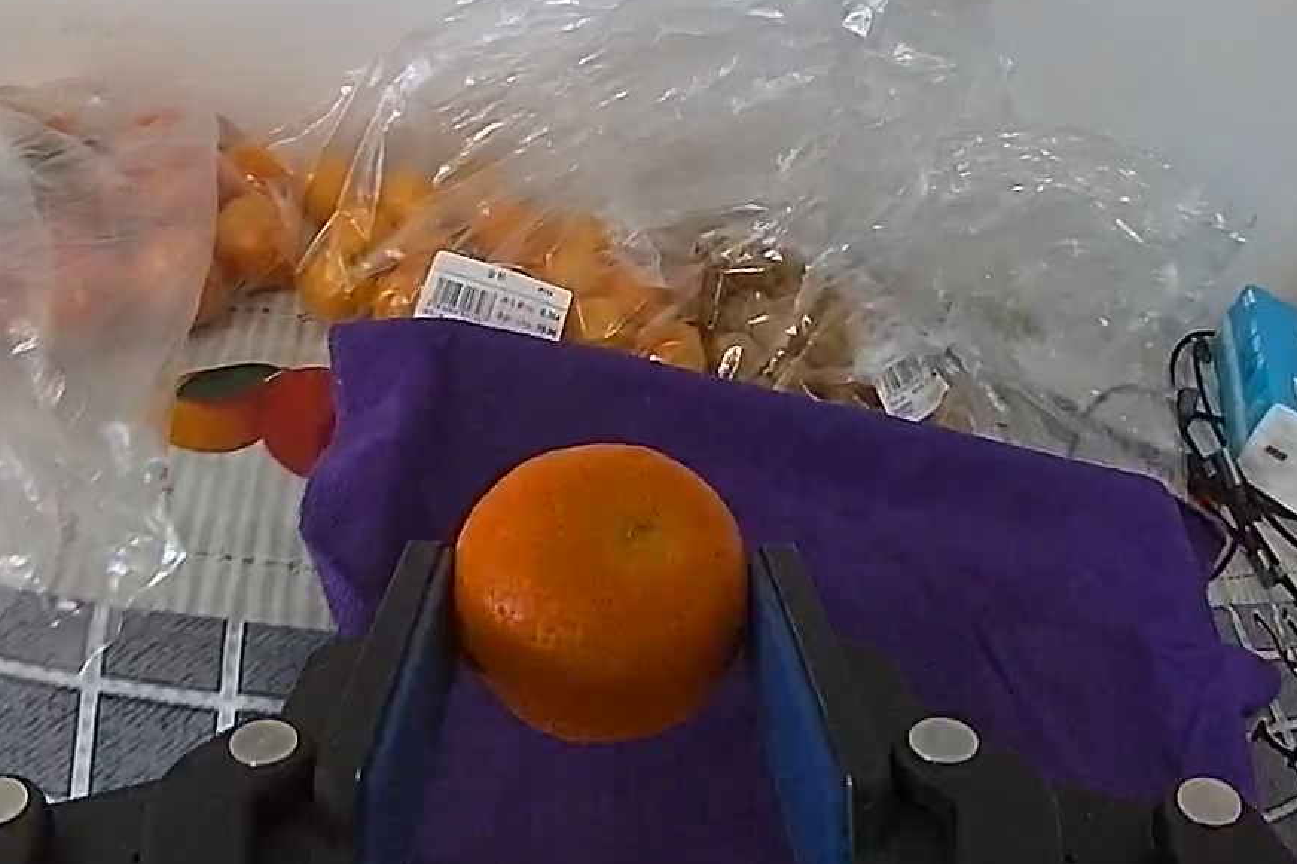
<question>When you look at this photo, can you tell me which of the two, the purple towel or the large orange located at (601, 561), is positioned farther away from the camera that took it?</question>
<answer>the purple towel</answer>
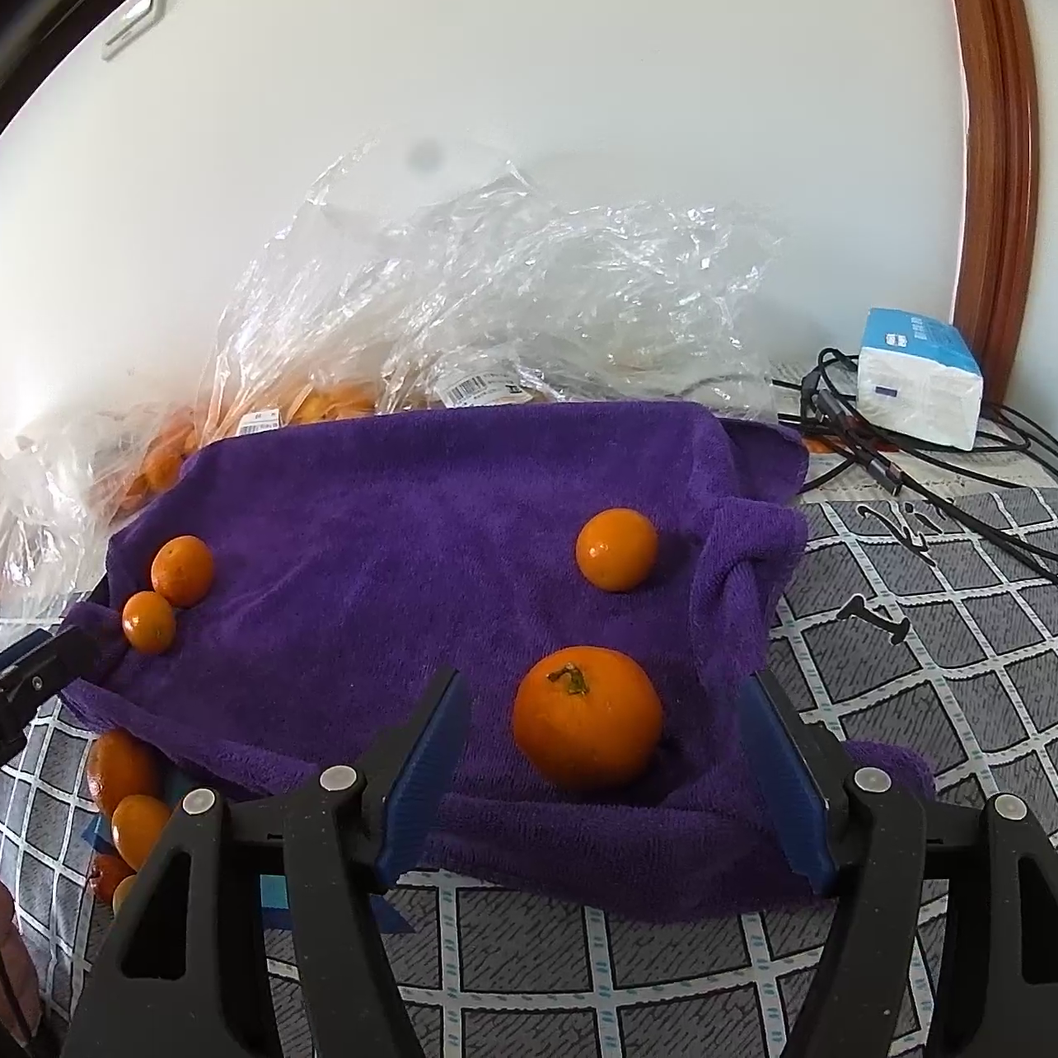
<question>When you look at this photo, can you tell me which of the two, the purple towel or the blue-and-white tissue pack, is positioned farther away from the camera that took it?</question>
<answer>the blue-and-white tissue pack</answer>
